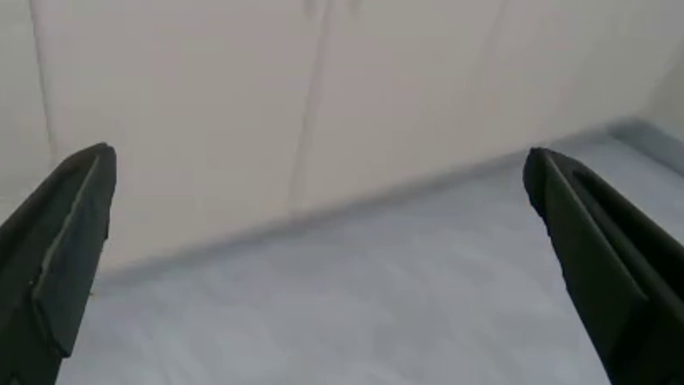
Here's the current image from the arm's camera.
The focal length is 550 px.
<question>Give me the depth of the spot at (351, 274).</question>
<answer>about 114.6 centimeters</answer>
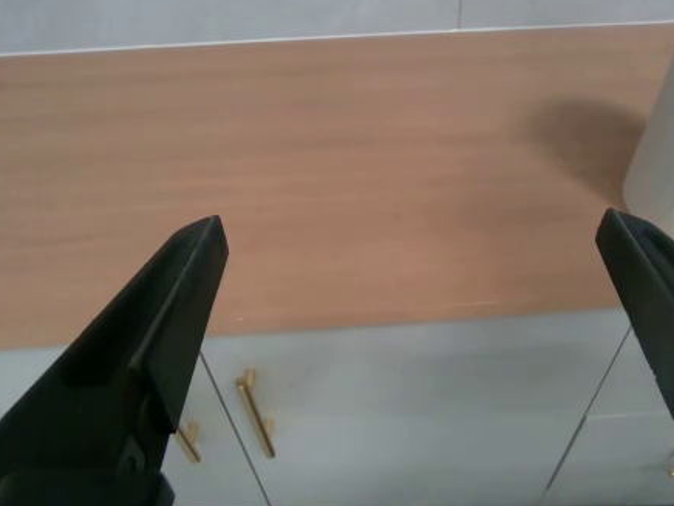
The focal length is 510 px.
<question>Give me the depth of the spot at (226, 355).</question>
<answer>about 43.7 centimeters</answer>
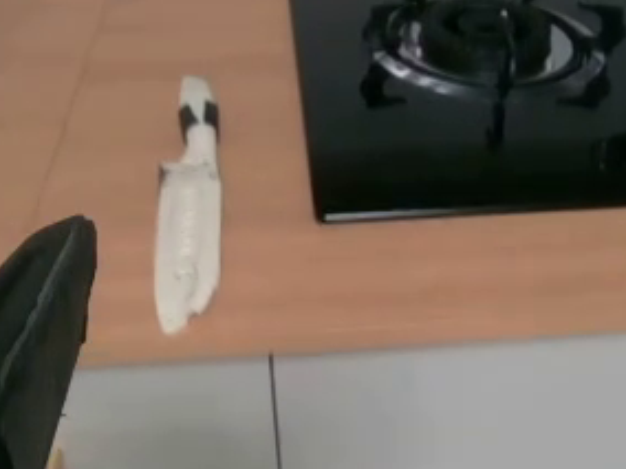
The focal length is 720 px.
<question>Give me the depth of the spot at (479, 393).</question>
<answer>about 47.9 centimeters</answer>
